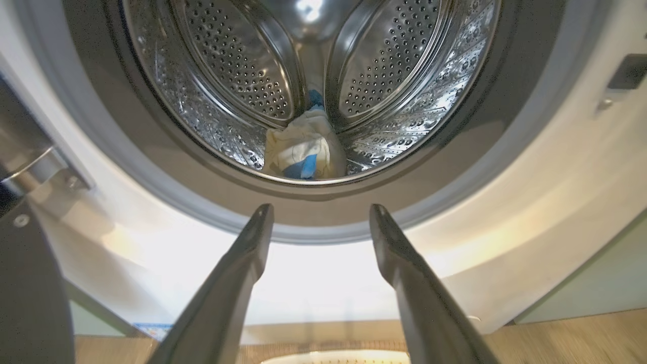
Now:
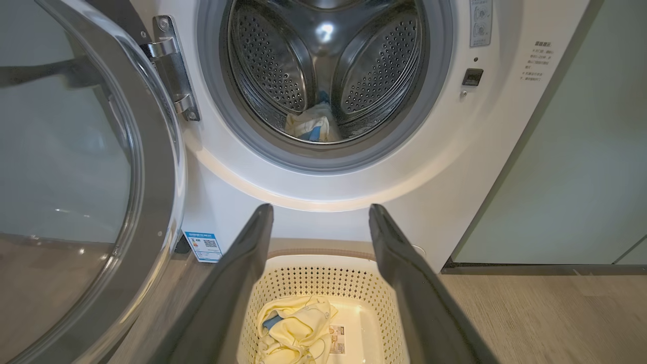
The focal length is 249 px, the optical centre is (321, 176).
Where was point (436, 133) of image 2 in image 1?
[535, 174]
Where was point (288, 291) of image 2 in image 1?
out of view
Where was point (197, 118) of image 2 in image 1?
[85, 185]
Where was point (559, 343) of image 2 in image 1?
out of view
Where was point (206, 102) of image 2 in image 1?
[93, 156]
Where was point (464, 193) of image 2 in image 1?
[560, 255]
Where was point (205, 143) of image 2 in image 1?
[117, 218]
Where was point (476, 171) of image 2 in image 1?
[591, 227]
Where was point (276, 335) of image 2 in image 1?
out of view
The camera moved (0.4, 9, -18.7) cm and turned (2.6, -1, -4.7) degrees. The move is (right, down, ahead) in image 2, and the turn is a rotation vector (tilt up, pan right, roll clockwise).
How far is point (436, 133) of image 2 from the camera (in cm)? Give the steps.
Match in image 1: (535, 174)
Lens distortion: too large to triangulate
Depth ≈ 38.8 cm
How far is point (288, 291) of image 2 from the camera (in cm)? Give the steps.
Match in image 1: out of view, so can't triangulate
Depth ≈ 55.3 cm
